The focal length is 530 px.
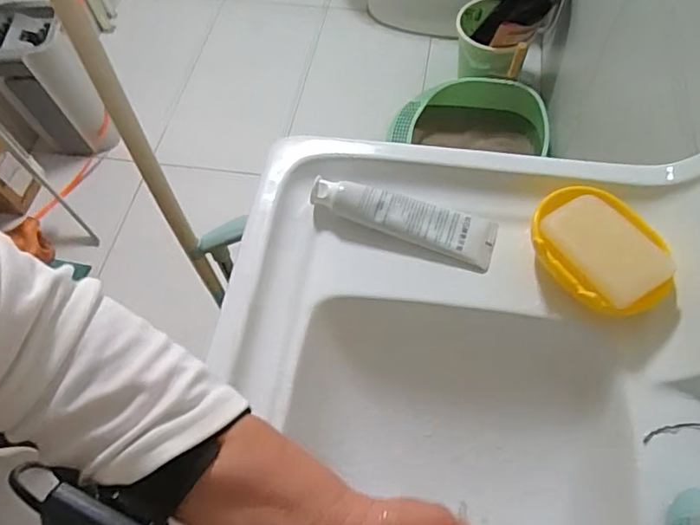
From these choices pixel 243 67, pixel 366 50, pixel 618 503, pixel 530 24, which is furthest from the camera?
pixel 243 67

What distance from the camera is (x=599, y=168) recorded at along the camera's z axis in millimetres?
497

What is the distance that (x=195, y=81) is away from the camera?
241.9 centimetres

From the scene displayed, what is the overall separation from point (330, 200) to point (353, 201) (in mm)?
23

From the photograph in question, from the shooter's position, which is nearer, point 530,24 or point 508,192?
point 508,192

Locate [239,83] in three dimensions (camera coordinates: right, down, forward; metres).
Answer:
(-0.494, -0.806, 2.422)

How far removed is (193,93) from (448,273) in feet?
7.263

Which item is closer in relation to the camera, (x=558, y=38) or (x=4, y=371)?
(x=4, y=371)

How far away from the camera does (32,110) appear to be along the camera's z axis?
1.614 meters

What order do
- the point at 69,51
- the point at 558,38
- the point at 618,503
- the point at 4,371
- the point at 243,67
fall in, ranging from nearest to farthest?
1. the point at 4,371
2. the point at 618,503
3. the point at 69,51
4. the point at 558,38
5. the point at 243,67

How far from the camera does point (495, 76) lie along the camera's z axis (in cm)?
147.1

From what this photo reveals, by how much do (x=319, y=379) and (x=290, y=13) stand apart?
2.015 metres

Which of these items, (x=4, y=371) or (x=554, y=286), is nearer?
(x=4, y=371)

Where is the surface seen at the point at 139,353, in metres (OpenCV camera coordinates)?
(-0.117, 0.051, 0.304)

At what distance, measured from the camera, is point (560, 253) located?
45.2cm

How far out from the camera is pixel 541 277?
1.587 ft

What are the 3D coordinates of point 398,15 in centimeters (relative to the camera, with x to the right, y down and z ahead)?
(17.7, -88.4, 188.5)

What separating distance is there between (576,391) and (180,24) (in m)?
2.321

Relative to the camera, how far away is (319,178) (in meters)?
0.536

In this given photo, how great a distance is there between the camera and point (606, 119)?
1.627m

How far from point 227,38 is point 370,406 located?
216.6cm

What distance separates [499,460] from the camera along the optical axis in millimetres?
520

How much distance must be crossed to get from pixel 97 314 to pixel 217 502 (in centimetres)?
12.6
